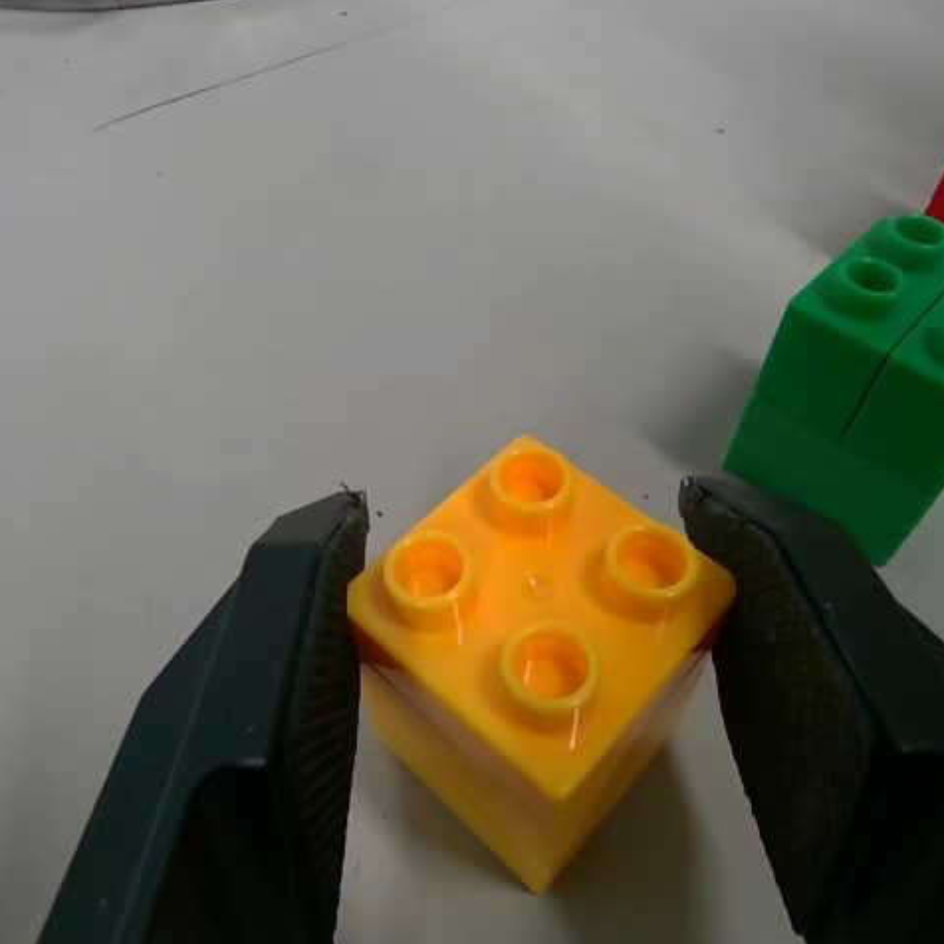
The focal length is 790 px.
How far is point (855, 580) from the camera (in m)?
0.07
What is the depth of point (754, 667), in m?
0.08
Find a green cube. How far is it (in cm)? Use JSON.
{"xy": [857, 310], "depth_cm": 10.4}
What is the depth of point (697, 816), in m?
0.10
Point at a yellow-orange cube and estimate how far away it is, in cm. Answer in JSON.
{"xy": [534, 623], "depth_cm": 7.8}
